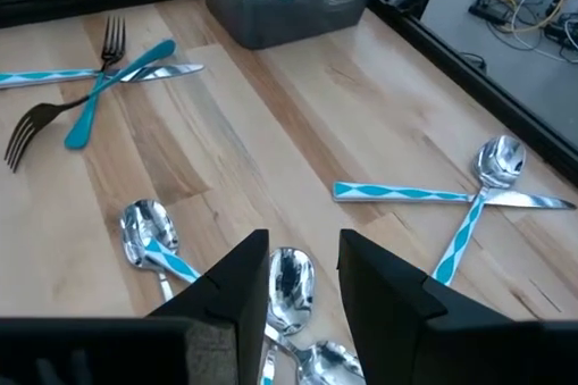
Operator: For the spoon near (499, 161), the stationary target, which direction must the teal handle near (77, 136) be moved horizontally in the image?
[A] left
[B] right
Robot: [B] right
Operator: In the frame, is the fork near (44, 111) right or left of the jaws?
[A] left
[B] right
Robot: [A] left
